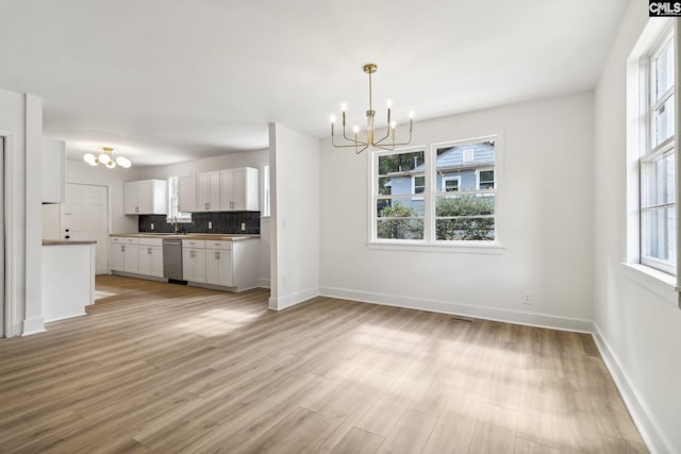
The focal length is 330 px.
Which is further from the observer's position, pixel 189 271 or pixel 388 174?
pixel 189 271

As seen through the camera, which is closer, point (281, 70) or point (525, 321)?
point (281, 70)

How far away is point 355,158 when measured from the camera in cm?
495

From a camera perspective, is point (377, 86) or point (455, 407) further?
point (377, 86)

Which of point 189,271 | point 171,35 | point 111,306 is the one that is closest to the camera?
point 171,35

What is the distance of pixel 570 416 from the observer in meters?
2.01

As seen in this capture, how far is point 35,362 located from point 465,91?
471cm

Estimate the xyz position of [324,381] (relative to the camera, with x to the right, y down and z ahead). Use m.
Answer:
(-0.12, 1.16, 2.47)

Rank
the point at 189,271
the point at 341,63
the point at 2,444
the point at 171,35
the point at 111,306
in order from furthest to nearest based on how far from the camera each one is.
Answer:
the point at 189,271, the point at 111,306, the point at 341,63, the point at 171,35, the point at 2,444

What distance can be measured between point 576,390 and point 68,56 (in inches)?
185

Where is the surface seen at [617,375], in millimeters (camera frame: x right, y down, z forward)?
(2013, 1082, 2385)

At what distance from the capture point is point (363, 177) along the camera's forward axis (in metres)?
4.88

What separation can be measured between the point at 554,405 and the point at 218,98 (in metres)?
4.08

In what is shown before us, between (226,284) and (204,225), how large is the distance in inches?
77.7

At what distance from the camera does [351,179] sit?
197 inches

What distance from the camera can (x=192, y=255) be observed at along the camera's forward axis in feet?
20.1

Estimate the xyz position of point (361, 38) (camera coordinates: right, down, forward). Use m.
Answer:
(0.16, -1.42, 2.47)

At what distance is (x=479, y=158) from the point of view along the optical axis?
411cm

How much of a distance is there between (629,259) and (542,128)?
79.2 inches

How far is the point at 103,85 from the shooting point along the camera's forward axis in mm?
3293

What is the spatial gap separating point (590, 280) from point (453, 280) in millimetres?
1393

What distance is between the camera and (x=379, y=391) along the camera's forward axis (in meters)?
2.31

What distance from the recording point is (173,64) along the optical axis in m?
2.86
